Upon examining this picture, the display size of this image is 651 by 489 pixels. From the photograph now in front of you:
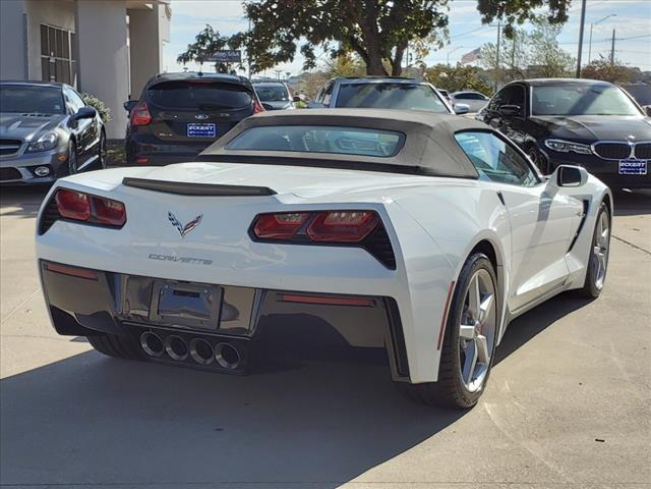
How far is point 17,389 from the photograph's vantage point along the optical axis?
4.38m

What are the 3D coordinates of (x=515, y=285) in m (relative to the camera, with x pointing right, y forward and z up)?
(1.00, 4.58, -0.22)

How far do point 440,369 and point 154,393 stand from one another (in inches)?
58.9

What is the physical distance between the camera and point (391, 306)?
3.35 meters

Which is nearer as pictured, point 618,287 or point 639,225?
point 618,287

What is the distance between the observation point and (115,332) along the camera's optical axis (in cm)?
379

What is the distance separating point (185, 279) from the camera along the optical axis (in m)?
3.50

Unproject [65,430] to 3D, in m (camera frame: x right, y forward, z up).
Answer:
(-1.17, 3.89, -0.83)

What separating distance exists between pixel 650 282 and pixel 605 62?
54636 millimetres

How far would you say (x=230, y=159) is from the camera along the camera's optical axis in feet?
15.2

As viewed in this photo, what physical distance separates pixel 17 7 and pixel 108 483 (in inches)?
842

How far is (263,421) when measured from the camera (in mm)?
3959

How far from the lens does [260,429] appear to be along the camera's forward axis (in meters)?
3.87

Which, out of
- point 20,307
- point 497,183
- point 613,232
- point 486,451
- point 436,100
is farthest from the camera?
point 436,100

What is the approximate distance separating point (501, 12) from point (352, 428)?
19630 millimetres

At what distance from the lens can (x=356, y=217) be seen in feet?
11.1

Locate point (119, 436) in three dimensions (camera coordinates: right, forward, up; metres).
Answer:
(-0.91, 3.81, -0.84)

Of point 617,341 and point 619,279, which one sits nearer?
point 617,341

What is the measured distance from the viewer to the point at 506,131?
1205 centimetres

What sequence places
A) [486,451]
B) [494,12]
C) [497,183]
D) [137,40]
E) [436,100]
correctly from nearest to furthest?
[486,451] → [497,183] → [436,100] → [494,12] → [137,40]

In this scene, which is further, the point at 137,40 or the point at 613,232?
the point at 137,40

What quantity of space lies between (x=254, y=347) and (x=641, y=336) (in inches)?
109

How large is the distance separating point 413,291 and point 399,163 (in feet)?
3.42
